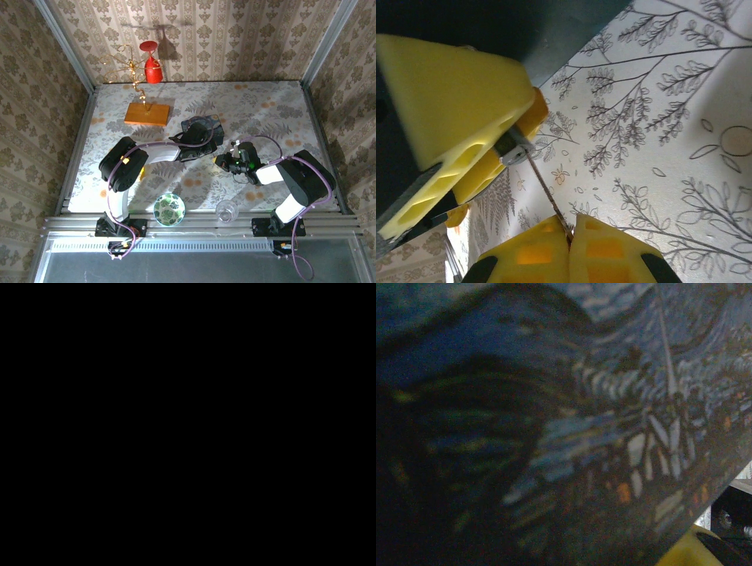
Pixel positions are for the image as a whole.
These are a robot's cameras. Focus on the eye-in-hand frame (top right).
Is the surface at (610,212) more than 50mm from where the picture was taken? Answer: yes
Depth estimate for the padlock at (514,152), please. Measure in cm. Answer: 8.3
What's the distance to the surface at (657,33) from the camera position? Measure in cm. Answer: 8.3
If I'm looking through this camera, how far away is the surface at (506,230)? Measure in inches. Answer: 8.9
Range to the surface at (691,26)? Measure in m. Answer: 0.073
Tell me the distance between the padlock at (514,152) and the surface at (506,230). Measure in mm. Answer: 170
